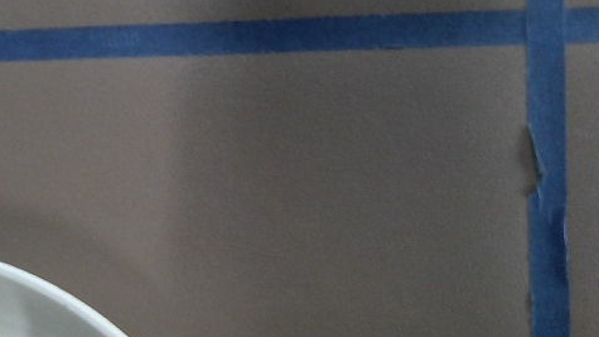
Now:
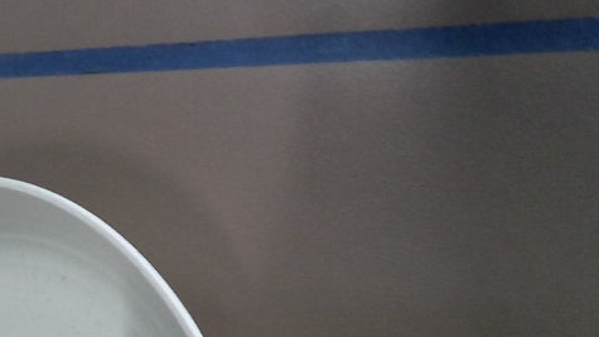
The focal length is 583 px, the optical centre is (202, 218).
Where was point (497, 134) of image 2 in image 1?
[288, 135]
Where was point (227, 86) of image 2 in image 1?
[11, 82]
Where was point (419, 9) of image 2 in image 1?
[209, 2]
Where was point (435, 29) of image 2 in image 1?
[226, 24]
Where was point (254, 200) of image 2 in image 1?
[42, 208]
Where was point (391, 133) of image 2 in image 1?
[184, 134]
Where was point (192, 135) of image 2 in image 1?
out of view
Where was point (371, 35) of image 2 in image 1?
[162, 29]
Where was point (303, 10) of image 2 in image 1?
out of view
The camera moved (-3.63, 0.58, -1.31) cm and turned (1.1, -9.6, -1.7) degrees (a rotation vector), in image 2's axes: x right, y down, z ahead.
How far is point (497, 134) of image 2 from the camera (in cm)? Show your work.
Same point in image 1: (288, 135)
Lens distortion: small
With the camera's turn undone = (288, 135) rotated by (-1.1, 9.6, 1.7) degrees = (393, 147)
Shift in x = 393 - 497 = -104 px
Pixels from centre = 393 - 202 = 191 px
Depth = (focal length * move right - pixels from centre * move ahead) / shift = (583 * (-3.63) - 191 * (-1.31)) / (-104) = (-2116.29 - (-250.21)) / (-104) = -1866.08 / (-104) = 17.9 cm
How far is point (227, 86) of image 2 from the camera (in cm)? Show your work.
Same point in image 1: (11, 82)
Lens distortion: small
With the camera's turn undone = (11, 82) rotated by (-1.1, 9.6, 1.7) degrees = (119, 95)
Shift in x = 119 - 227 = -108 px
Pixels from centre = 119 - 202 = -83 px
Depth = (focal length * move right - pixels from centre * move ahead) / shift = (583 * (-3.63) - (-83) * (-1.31)) / (-108) = (-2116.29 - 108.73) / (-108) = -2225.02 / (-108) = 20.6 cm
